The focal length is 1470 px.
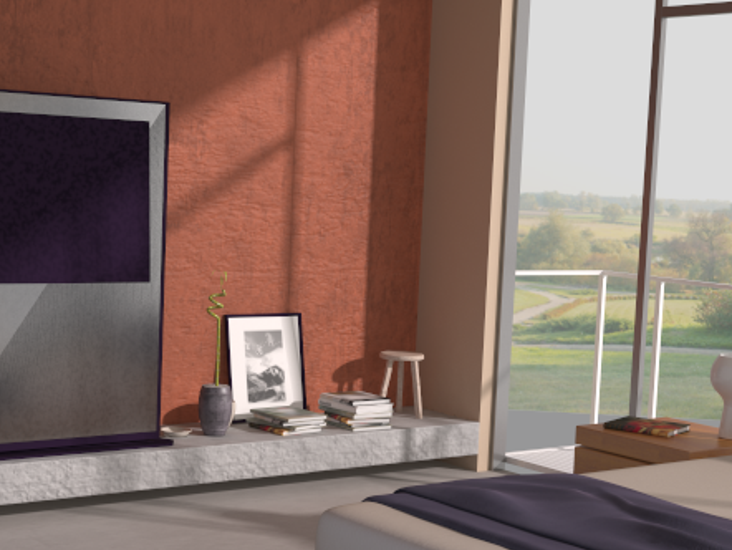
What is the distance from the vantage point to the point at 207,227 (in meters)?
7.43

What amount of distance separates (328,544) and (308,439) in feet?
9.32

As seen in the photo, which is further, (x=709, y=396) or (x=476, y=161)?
(x=709, y=396)

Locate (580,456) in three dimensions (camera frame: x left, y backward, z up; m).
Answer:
(-0.90, -6.09, -0.76)

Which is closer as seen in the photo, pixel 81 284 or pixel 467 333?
pixel 81 284

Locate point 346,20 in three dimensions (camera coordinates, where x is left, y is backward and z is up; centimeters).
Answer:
(10, -783, 134)

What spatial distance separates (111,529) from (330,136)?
2.54m

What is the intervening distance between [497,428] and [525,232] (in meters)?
16.9

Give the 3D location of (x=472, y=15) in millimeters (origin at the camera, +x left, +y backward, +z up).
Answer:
(-572, -7883, 1380)

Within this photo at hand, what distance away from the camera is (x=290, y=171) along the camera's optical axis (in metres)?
7.70

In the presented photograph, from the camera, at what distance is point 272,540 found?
20.4ft

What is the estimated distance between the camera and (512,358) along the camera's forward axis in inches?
976

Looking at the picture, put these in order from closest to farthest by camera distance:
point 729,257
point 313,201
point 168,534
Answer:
point 168,534
point 313,201
point 729,257

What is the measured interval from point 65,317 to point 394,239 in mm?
2230

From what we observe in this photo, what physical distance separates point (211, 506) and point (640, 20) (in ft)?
62.3

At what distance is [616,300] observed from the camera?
24619 millimetres

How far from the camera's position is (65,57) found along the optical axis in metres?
6.92

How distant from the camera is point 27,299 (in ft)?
21.1

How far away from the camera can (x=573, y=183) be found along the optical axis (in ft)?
80.5

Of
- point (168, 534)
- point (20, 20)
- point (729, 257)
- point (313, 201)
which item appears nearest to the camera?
point (168, 534)

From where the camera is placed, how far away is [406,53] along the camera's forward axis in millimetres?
8087

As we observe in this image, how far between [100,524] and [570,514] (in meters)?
2.76

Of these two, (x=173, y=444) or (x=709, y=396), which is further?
(x=709, y=396)
